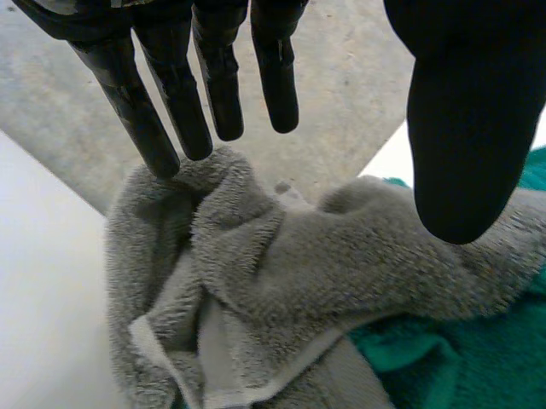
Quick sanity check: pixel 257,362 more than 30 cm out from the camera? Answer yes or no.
No.
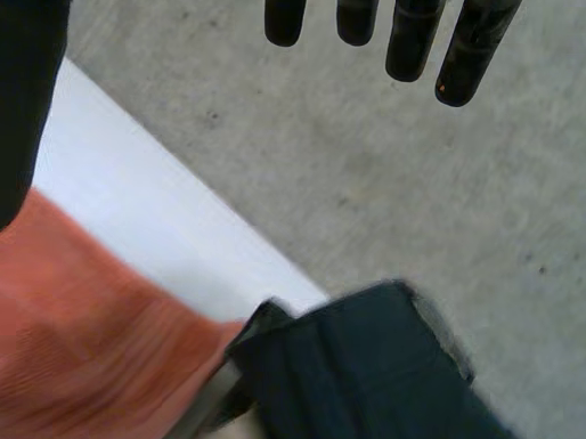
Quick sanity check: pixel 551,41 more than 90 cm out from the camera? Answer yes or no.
No.
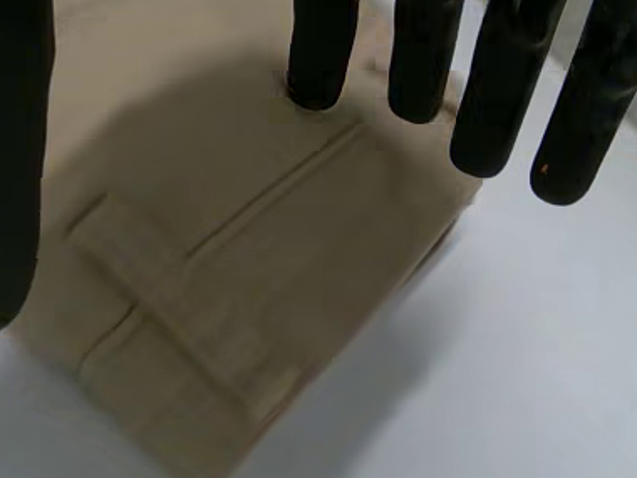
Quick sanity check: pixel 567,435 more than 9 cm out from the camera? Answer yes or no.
Yes.
